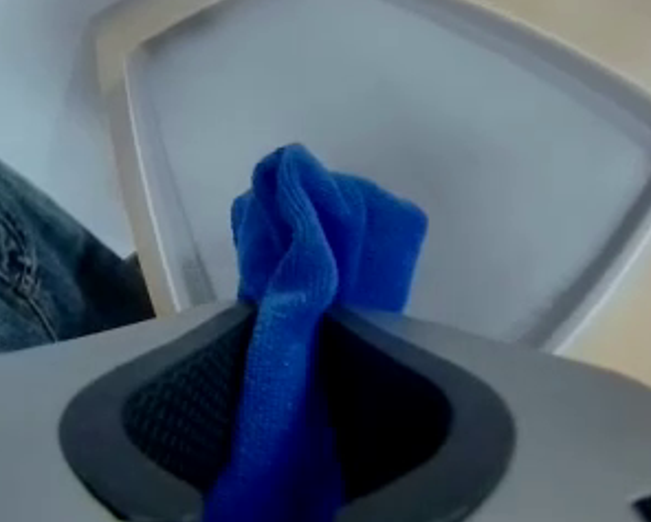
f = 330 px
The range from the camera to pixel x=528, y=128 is 17 centimeters.
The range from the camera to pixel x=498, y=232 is 15 centimeters.
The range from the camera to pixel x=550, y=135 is 16 centimeters.
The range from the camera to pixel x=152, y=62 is 27 centimeters.
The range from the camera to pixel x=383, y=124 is 19 centimeters.
